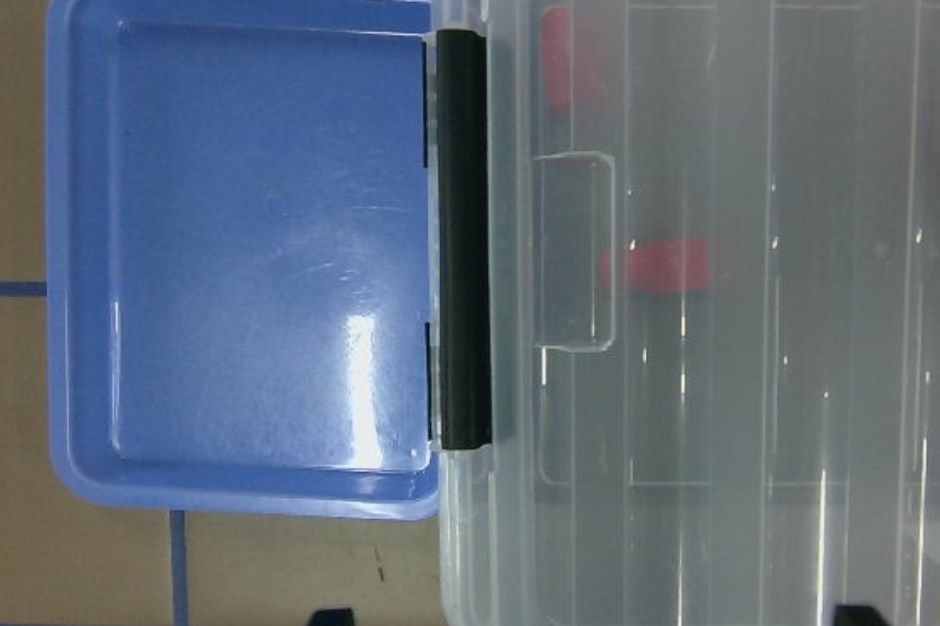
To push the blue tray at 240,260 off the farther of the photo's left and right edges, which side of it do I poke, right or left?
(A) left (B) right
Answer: (A) left
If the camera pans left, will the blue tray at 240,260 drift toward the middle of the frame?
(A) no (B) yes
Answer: (B) yes
